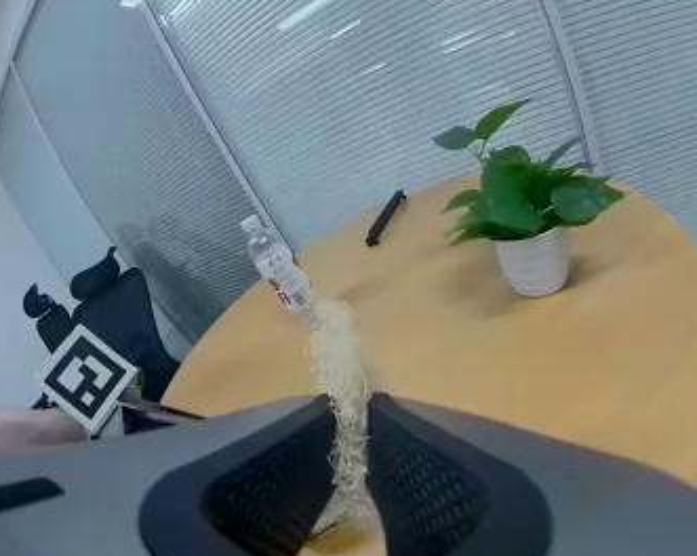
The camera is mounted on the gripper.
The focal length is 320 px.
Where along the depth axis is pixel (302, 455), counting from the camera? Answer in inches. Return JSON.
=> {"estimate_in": 3.4}
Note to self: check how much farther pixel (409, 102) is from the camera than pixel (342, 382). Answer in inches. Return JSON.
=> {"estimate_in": 27.1}
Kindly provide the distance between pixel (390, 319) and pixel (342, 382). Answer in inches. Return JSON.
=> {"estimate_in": 15.3}
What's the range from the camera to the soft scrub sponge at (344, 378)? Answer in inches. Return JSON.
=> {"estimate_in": 4.3}
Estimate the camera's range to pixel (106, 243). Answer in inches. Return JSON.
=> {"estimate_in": 62.2}
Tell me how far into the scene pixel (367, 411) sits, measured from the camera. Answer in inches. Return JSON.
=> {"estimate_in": 4.2}
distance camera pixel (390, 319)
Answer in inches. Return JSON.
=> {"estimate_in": 19.3}
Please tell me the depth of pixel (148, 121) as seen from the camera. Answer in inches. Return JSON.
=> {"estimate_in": 42.6}
